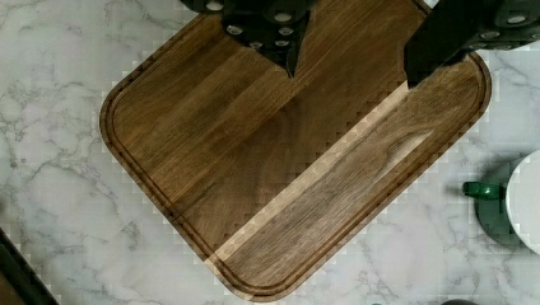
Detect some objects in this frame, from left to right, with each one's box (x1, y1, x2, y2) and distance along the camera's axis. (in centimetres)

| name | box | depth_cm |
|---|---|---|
| wooden cutting board | [101, 0, 490, 301] | 44.6 |
| green mug | [462, 151, 540, 254] | 37.6 |

